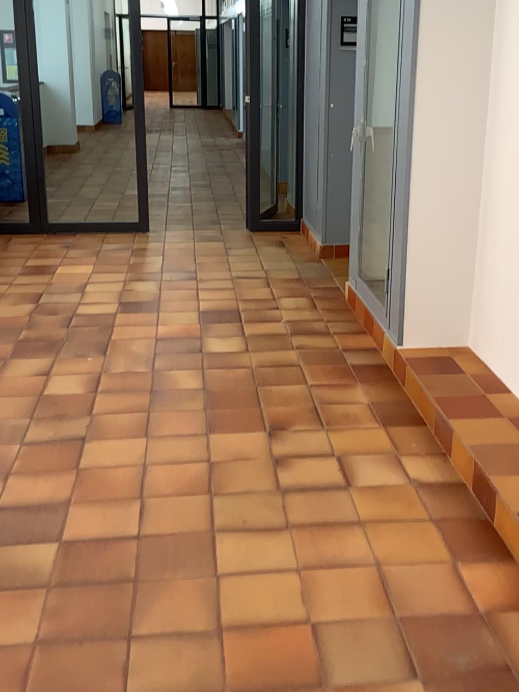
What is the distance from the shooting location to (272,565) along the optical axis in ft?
9.03

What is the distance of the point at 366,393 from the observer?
13.3ft

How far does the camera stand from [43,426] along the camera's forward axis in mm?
3721

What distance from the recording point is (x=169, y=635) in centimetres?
245

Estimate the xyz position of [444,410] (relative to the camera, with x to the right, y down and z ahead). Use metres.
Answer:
(0.80, 0.28, 3.75)

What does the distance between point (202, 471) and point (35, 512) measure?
0.62m

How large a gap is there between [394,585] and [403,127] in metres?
2.43

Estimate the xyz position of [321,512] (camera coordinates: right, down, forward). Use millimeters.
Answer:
(216, 574, 3055)

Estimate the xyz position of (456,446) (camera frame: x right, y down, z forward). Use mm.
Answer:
(768, 393, 3394)

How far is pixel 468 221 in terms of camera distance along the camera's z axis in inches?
167

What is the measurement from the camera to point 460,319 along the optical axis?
4.40 meters

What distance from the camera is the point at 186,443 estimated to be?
3579 millimetres

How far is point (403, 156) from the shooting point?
425 cm

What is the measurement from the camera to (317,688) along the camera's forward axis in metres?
2.25

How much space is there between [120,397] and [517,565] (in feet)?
6.47
